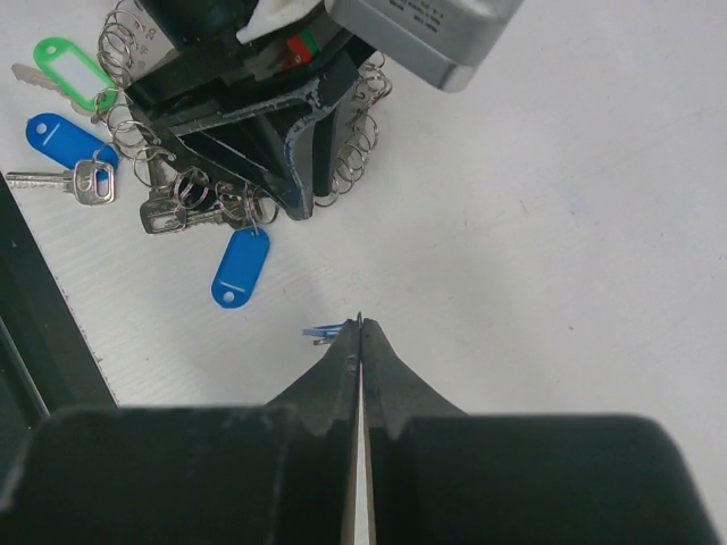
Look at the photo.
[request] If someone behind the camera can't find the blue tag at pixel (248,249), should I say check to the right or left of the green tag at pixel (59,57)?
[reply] right
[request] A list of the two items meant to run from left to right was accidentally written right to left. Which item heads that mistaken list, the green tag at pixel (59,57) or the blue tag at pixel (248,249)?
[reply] the blue tag
